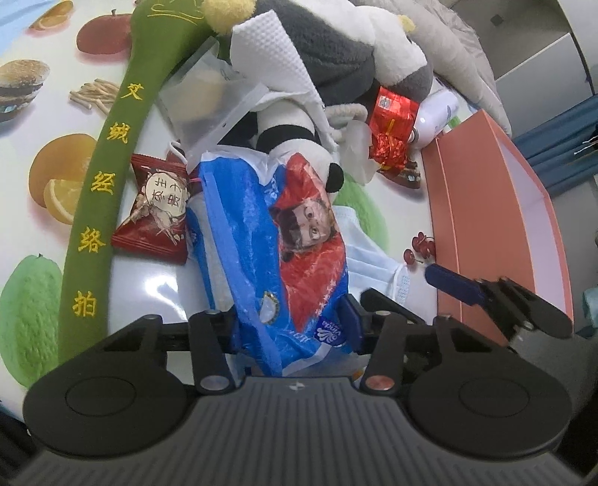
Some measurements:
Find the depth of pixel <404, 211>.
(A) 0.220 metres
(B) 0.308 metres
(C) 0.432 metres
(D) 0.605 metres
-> (B) 0.308 metres
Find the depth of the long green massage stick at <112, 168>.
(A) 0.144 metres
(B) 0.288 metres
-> (A) 0.144 metres
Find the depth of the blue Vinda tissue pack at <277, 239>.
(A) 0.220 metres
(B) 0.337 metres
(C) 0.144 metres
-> (C) 0.144 metres
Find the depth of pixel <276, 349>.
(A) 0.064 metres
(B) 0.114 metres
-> (B) 0.114 metres
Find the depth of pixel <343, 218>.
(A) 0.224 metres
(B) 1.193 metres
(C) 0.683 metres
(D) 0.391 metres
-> (A) 0.224 metres
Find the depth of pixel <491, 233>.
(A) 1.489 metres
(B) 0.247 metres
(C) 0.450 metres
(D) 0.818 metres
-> (B) 0.247 metres
